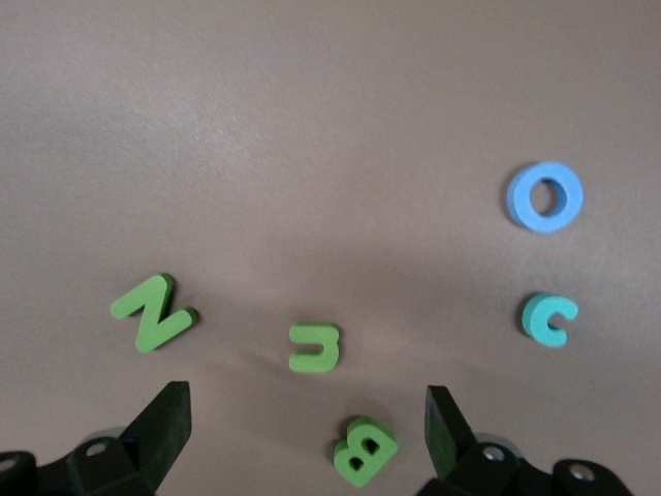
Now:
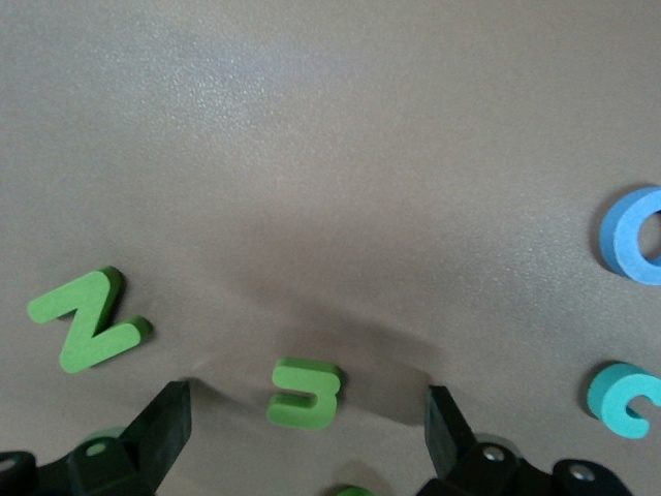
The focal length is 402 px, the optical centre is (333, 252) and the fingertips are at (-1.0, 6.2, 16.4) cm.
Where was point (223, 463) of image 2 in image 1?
[261, 408]
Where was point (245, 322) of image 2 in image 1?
[265, 300]
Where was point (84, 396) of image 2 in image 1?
[156, 368]
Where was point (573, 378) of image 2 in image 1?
[509, 310]
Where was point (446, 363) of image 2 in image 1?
[416, 312]
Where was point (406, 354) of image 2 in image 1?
[385, 309]
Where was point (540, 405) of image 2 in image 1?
[489, 333]
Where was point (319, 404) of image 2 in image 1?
[326, 351]
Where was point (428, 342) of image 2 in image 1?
[400, 298]
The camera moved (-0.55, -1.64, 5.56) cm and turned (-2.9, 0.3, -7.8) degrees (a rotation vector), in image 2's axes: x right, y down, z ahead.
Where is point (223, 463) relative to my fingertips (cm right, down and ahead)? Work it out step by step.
In image 1: (261, 408)
Lens distortion: small
Without the rotation = (261, 408) rotated by (2.9, -0.3, 7.8) degrees = (241, 374)
Disparity in y = 374 − 463 = -89 px
Pixels from centre = 374 − 252 = 122 px
Depth = (focal length × move down − pixels from centre × move ahead) ÷ disparity = (402 × (-1.64) − 122 × 5.56) ÷ (-89) = (-659.28 − 678.32) ÷ (-89) = -1337.6 ÷ (-89) = 15.0 cm
Right of the camera = (x − centre x) × depth ÷ focal length = (223 − 333) × 15.0 ÷ 402 = -4.1 cm
Down from the camera = (y − centre y) × depth ÷ focal length = (463 − 252) × 15.0 ÷ 402 = 7.9 cm
Offset = (right, down, depth) − fingertips = (-4.1, 7.9, 15.0) − (-1.0, 6.2, 16.4) = (-3.1, 1.7, -1.4) cm
Between the fingers? maybe
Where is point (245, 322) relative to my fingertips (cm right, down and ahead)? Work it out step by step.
In image 1: (265, 300)
Lens distortion: small
Without the rotation = (265, 300) rotated by (2.9, -0.3, 7.8) degrees = (259, 270)
Disparity in y = 270 − 322 = -52 px
Pixels from centre = 270 − 252 = 18 px
Depth = (focal length × move down − pixels from centre × move ahead) ÷ disparity = (402 × (-1.64) − 18 × 5.56) ÷ (-52) = (-659.28 − 100.08) ÷ (-52) = -759.36 ÷ (-52) = 14.6 cm
Right of the camera = (x − centre x) × depth ÷ focal length = (245 − 333) × 14.6 ÷ 402 = -3.2 cm
Down from the camera = (y − centre y) × depth ÷ focal length = (322 − 252) × 14.6 ÷ 402 = 2.5 cm
Offset = (right, down, depth) − fingertips = (-3.2, 2.5, 14.6) − (-1.0, 6.2, 16.4) = (-2.2, -3.7, -1.8) cm
Between the fingers? no
